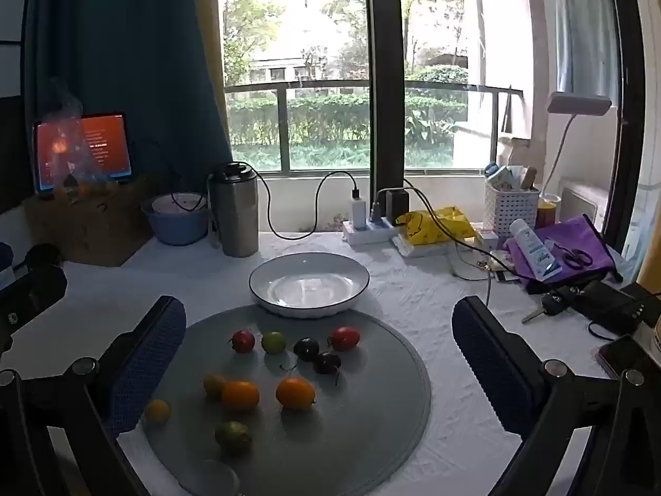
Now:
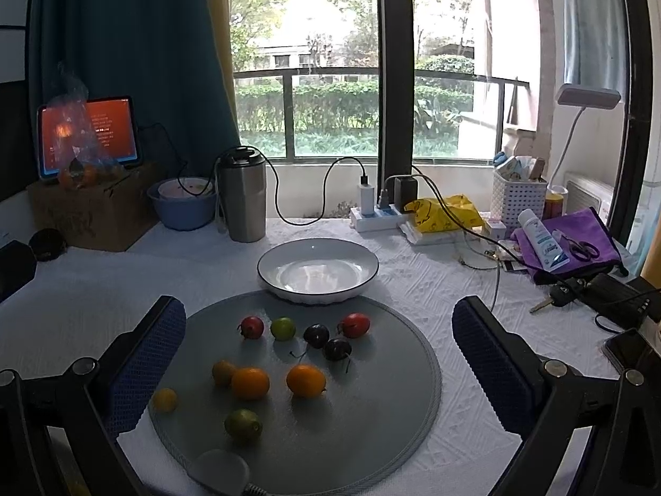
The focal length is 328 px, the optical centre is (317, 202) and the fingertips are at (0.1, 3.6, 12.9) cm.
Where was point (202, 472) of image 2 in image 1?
[193, 482]
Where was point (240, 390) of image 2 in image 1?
[230, 402]
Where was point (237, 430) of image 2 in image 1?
[227, 441]
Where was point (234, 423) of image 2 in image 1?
[224, 434]
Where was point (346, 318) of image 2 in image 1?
[335, 331]
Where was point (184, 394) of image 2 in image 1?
[176, 407]
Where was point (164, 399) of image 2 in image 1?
[157, 411]
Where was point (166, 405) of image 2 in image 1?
[159, 416]
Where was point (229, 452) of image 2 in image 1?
[220, 462]
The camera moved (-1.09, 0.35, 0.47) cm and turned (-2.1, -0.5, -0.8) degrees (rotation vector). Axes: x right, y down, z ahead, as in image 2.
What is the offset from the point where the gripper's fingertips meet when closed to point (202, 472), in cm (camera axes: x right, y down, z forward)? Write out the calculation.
Same point in image 1: (193, 482)
Lens distortion: too large to triangulate
Depth ≈ 18.5 cm
Right of the camera ≈ -9.3 cm
Down from the camera ≈ 21.8 cm
Offset = (right, down, depth) − fingertips = (-9.3, 21.8, 18.5) − (0.1, 3.6, 12.9) = (-9.4, 18.2, 5.6) cm
Between the fingers? no
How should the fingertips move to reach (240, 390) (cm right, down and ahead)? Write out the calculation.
Same point in image 1: (230, 402)
Lens distortion: too large to triangulate
Depth ≈ 26.8 cm
Right of the camera ≈ -7.3 cm
Down from the camera ≈ 17.9 cm
Offset = (right, down, depth) − fingertips = (-7.3, 17.9, 26.8) − (0.1, 3.6, 12.9) = (-7.4, 14.3, 13.9) cm
Between the fingers? no
